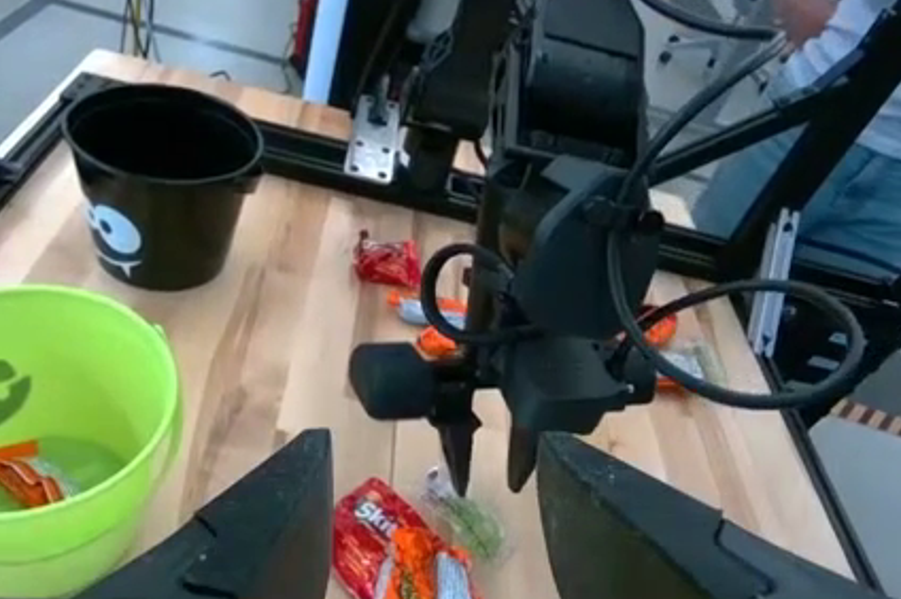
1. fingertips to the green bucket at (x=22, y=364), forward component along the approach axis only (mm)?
278 millimeters
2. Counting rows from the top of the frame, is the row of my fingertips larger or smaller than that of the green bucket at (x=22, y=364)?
larger
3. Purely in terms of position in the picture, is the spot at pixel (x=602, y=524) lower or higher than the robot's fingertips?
lower
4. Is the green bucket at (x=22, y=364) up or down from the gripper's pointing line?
down
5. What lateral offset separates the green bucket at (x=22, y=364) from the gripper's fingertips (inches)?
left: 8.7 inches
